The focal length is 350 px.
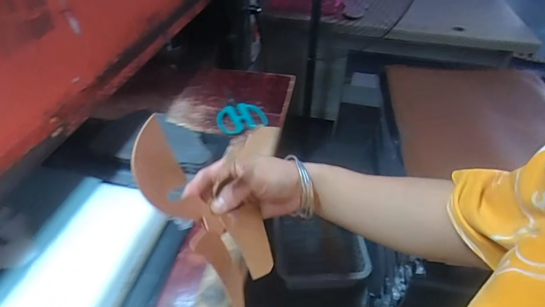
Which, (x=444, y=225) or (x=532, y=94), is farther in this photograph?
(x=532, y=94)

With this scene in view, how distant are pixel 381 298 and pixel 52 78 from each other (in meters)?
1.197

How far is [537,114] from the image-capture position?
167.1 centimetres

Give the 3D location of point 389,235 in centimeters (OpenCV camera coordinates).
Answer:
(12.2, 8.5, 36.4)

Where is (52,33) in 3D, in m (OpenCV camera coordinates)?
(-0.268, -0.146, 0.426)

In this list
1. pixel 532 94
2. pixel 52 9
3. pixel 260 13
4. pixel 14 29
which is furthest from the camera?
pixel 532 94

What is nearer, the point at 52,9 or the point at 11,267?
the point at 11,267

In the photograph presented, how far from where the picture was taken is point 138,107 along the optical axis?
72.0 cm

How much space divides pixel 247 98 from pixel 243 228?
41.4 cm

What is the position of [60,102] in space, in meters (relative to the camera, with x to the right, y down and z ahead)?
(-0.279, -0.068, 0.461)

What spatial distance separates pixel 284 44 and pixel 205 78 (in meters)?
0.564

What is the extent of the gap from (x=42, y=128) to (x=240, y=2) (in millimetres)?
664

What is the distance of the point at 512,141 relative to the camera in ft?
5.701

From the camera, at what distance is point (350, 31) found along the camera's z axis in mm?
1613

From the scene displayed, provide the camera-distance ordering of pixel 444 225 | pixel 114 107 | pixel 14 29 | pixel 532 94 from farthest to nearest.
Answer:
pixel 532 94 → pixel 114 107 → pixel 14 29 → pixel 444 225

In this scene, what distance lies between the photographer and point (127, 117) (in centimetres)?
62.9

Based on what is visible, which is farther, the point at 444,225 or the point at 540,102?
the point at 540,102

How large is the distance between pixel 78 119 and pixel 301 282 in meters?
1.049

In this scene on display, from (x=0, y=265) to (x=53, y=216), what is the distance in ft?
0.227

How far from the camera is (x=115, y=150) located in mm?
541

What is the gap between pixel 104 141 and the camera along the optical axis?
565mm

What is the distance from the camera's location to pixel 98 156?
535mm

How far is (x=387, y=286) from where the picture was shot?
1.190 metres
